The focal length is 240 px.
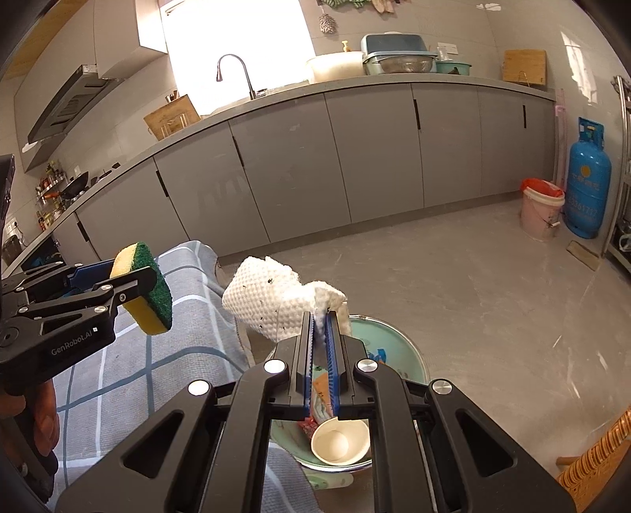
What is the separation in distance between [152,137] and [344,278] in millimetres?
1624

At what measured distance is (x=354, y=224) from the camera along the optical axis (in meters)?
1.217

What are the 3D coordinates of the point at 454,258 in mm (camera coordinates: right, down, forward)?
(606, -6, 945)

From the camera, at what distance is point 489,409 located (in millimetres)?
433

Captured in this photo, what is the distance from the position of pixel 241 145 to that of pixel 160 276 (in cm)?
94.7

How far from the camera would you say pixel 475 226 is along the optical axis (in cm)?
107.9

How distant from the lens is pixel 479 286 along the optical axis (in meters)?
0.788

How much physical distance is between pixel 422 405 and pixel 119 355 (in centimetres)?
36.2

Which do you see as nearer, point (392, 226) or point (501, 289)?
point (501, 289)

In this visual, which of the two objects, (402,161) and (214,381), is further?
(402,161)

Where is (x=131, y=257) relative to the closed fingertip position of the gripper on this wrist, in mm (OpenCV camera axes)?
(-139, -38, 15)

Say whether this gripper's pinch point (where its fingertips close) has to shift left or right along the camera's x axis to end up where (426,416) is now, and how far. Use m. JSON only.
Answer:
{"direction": "right", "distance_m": 0.033}

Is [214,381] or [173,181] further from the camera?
[173,181]

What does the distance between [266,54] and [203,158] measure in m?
0.858

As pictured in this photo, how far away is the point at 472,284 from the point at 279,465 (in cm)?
91.2

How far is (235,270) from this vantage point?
1.235 meters

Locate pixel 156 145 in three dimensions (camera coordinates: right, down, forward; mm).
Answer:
(-750, -536, 875)

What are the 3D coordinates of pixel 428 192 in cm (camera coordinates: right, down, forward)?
(58.0, -34.5, 113.4)

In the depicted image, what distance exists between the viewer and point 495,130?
918 mm

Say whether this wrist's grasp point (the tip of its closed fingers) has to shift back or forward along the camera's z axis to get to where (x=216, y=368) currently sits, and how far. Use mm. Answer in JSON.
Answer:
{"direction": "forward", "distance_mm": 89}

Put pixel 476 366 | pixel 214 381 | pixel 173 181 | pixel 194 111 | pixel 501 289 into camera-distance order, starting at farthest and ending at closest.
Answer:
pixel 194 111, pixel 173 181, pixel 501 289, pixel 476 366, pixel 214 381

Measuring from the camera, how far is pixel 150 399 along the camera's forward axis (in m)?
0.175

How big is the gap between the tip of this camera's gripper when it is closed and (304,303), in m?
0.015

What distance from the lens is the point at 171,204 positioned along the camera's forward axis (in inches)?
41.64

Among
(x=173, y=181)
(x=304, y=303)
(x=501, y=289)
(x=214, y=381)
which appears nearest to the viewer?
(x=304, y=303)

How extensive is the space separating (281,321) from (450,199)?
1.319 meters

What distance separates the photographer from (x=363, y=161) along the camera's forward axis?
1.030 meters
